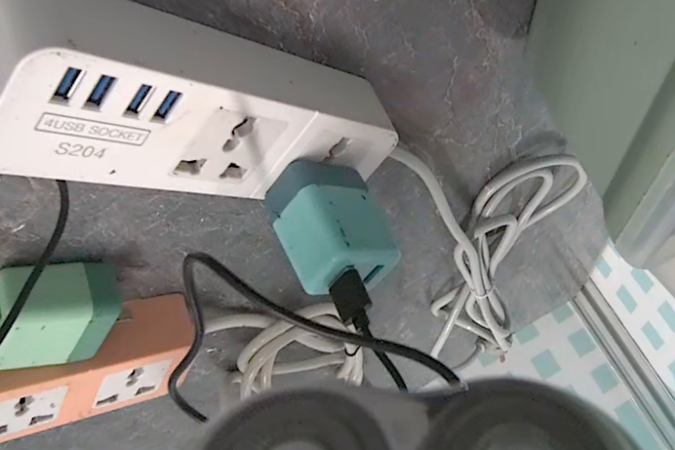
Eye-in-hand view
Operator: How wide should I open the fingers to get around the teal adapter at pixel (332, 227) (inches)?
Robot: 1.7in.
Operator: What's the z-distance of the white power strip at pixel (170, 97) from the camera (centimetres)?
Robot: 20.8cm.
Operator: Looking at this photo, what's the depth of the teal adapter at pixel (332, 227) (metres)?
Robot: 0.249m.
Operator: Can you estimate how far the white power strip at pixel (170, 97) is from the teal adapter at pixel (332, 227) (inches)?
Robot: 3.0in.
